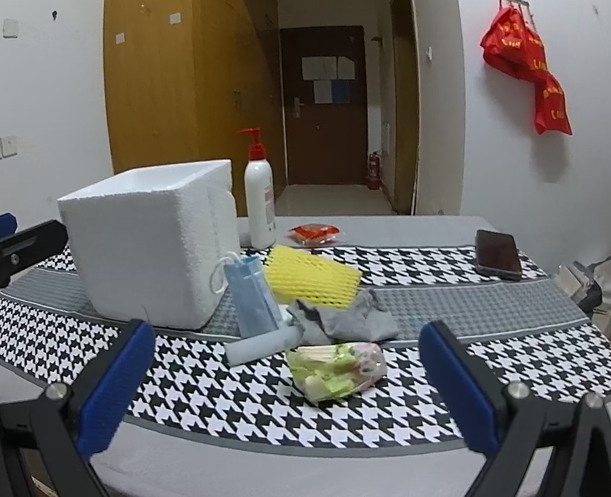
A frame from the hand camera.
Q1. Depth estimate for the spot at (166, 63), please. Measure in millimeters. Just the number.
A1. 1283

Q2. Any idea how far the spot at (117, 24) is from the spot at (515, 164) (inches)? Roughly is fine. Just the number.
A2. 85

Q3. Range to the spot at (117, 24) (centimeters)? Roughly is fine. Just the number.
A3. 118

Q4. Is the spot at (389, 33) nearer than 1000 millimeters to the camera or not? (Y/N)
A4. N.

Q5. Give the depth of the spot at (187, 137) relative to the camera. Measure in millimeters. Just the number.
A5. 1445

